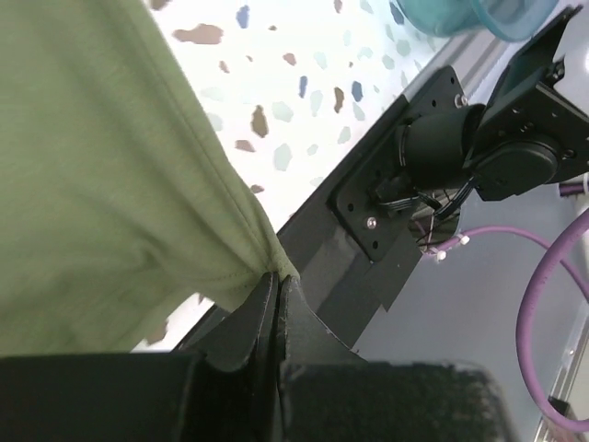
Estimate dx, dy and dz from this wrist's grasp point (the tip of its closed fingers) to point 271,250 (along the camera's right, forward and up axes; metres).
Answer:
(-0.004, 0.006, 0.013)

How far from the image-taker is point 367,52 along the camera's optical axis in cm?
29.0

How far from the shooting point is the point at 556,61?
18.0cm

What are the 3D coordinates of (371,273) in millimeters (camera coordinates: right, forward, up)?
(58, 291, -40)

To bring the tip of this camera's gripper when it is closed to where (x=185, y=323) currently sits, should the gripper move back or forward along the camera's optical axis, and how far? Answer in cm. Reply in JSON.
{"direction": "forward", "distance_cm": 6.0}

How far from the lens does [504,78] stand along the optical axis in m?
0.225

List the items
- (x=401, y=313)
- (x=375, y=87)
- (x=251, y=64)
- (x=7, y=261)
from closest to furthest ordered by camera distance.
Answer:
(x=7, y=261) < (x=251, y=64) < (x=375, y=87) < (x=401, y=313)

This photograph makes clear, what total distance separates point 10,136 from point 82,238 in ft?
0.173

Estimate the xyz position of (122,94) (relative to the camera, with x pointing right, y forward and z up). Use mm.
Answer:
(-80, 161, 59)

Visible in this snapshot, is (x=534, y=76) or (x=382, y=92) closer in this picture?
(x=534, y=76)

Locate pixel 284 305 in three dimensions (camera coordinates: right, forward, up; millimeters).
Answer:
(-5, 108, -24)

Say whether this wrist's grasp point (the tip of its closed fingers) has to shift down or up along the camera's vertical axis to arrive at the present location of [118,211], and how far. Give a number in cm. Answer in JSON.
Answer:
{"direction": "up", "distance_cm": 3.1}

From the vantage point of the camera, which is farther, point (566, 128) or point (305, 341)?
point (566, 128)

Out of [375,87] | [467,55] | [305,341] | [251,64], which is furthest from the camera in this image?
[467,55]

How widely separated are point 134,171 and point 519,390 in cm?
54.0

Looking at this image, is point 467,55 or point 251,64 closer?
point 251,64

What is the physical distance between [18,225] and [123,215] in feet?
0.140

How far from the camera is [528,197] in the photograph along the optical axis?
0.475 meters

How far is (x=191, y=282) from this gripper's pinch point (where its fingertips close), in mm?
65

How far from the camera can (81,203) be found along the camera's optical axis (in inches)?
6.72

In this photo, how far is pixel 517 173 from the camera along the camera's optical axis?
20.8 cm

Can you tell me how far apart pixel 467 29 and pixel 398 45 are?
2.17 inches

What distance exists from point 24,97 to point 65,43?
0.099 ft

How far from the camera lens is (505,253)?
436 millimetres

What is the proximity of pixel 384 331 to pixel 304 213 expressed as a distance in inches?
5.10

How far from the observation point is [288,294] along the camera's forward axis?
0.385 ft

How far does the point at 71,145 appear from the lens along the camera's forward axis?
6.61 inches
